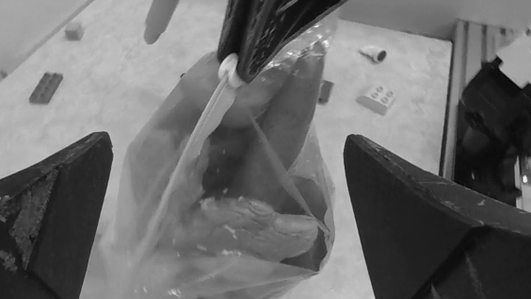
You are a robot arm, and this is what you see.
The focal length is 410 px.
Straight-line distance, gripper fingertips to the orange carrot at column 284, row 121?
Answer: 101 millimeters
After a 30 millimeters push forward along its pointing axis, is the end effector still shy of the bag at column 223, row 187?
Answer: Yes
